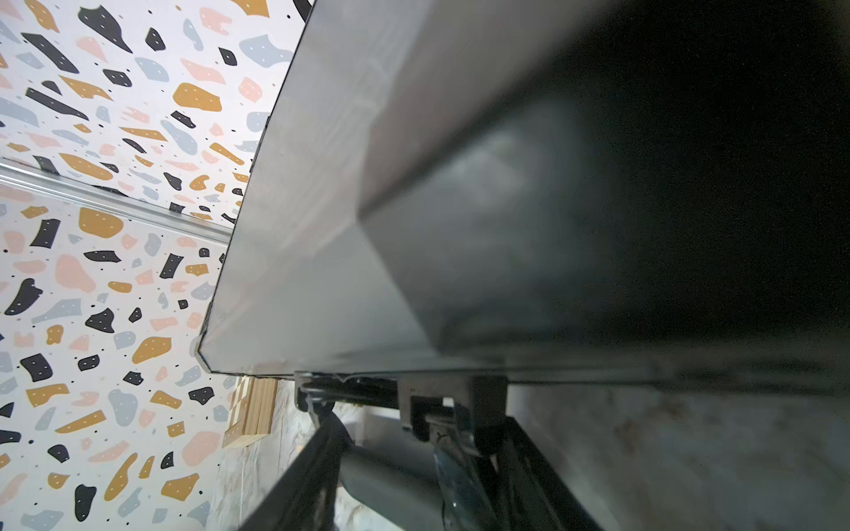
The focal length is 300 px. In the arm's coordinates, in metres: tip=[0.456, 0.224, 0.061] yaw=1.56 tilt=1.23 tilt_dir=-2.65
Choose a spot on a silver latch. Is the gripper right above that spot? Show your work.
Silver latch: at (432, 409)
Spot straight below the gripper: (431, 433)
Error right in the picture: about 0.001 m
Error up in the picture: about 0.007 m
Picture right, in the arm's axes = (cos(yaw), sin(yaw)) = (cos(1.56), sin(1.56)) = (0.011, 1.000)
Picture up, in the arm's axes = (-sin(yaw), cos(yaw)) = (-1.000, 0.011)
Move = error right * picture right + error up * picture up = 0.001 * (0.011, 1.000) + 0.007 * (-1.000, 0.011) = (-0.007, 0.001) m
Target = tip + move = (0.456, 0.224) + (-0.007, 0.001) = (0.449, 0.225) m
Distance to move = sqrt((-0.007)^2 + 0.001^2) = 0.007 m
Lined up (within 0.02 m)? 0.007 < 0.02, so yes
